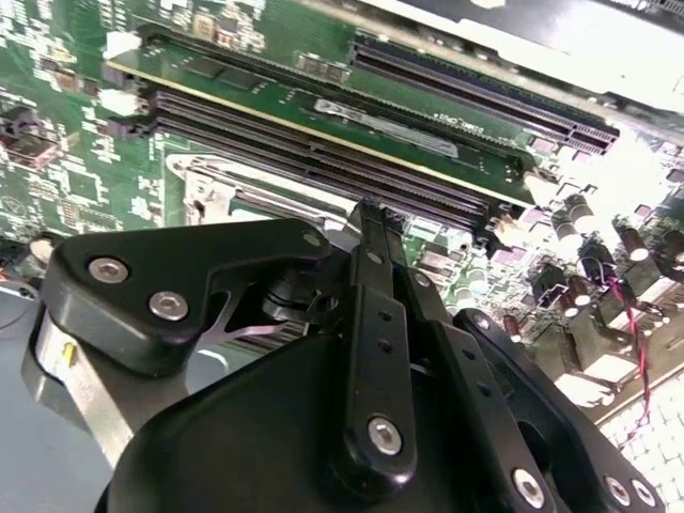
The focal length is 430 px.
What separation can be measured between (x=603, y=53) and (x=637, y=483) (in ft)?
0.258

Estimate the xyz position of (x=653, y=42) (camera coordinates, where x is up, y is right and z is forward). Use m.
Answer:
(0.033, 0.049, 0.066)

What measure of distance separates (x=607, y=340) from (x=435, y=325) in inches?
4.71

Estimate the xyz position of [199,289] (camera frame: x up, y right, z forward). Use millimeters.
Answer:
(-6, -26, 78)

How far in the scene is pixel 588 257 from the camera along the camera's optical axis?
0.167 m

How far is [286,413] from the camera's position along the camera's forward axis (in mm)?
67

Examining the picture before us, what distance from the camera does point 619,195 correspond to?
6.12 inches

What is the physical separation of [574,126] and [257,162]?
11.4 centimetres

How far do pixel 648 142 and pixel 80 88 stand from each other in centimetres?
20.7

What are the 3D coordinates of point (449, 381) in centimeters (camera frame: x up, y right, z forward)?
(-2.5, 2.2, 8.3)

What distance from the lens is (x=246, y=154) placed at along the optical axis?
0.540ft

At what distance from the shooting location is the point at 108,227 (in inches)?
8.22

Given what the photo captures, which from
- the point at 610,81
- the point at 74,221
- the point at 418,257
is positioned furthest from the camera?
the point at 74,221

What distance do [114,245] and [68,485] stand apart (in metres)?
0.176

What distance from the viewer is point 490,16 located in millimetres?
67

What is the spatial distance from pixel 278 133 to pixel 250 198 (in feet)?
0.114

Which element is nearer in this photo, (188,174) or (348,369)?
(348,369)

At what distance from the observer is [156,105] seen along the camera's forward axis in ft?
0.516

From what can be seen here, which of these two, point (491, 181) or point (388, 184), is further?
point (388, 184)

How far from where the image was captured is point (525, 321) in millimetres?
201

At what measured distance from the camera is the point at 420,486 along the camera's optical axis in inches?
2.54

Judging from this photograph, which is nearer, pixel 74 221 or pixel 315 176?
pixel 315 176

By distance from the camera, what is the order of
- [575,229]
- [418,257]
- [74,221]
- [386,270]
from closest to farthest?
1. [386,270]
2. [575,229]
3. [418,257]
4. [74,221]
